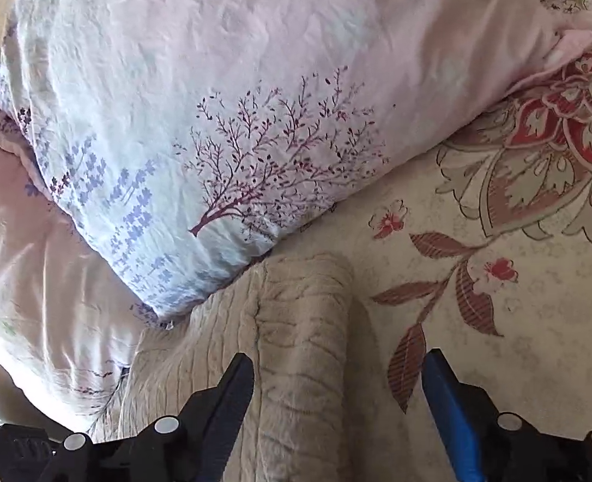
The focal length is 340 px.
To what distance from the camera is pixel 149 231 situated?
233 millimetres

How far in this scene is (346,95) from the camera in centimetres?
15.1

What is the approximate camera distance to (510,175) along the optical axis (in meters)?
0.137

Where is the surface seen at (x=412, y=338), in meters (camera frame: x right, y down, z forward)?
(0.052, 0.043, 0.139)

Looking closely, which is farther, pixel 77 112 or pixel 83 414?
pixel 83 414

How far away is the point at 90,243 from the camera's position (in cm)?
27.7

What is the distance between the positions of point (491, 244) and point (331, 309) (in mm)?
78

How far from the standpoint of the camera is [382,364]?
144 mm

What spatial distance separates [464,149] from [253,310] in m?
0.145

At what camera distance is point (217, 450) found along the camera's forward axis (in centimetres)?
7.5

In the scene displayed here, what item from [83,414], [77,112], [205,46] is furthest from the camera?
[83,414]

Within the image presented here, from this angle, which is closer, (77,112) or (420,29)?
(420,29)

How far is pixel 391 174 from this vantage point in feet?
0.657

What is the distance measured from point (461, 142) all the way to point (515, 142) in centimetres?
3.4

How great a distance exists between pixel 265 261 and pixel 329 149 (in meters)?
0.075

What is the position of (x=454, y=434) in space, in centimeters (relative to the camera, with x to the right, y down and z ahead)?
(4.1, 5.1, 7.1)

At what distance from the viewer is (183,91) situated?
0.553 ft

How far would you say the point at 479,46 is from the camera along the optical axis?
0.133 m

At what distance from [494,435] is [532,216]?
101mm

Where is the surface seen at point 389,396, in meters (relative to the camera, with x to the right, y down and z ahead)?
(0.040, 0.068, 0.132)

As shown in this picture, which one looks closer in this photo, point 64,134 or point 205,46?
point 205,46

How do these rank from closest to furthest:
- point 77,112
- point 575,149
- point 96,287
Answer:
1. point 575,149
2. point 77,112
3. point 96,287

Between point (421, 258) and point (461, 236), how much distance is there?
23mm
